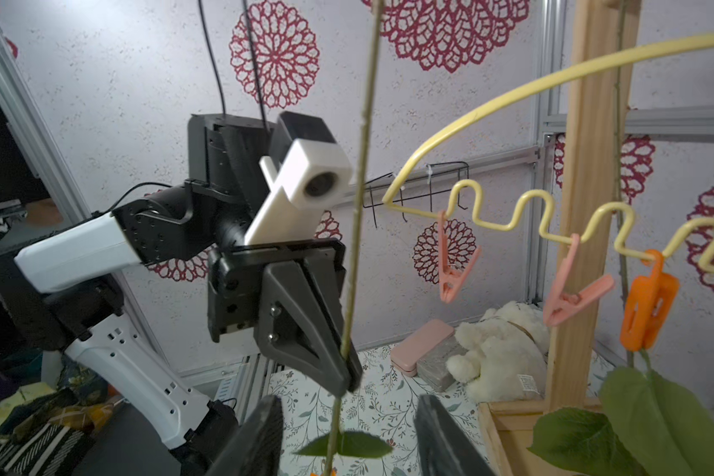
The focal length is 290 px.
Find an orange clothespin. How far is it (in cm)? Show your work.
Location: (654, 289)
Edge pixels: (629, 350), (662, 269)
Size in pixels = √((662 - 629)² + (350 - 269)²) = 87 px
True size ≈ 6.4 cm
Depth = focal length × true size / size in pixels = 290 × 6.4 / 87 = 21.3 cm
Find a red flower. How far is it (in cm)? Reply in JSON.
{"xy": [444, 34], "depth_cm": 57.5}
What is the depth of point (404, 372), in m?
0.628
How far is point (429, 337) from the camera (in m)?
0.674
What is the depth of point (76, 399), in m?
0.622
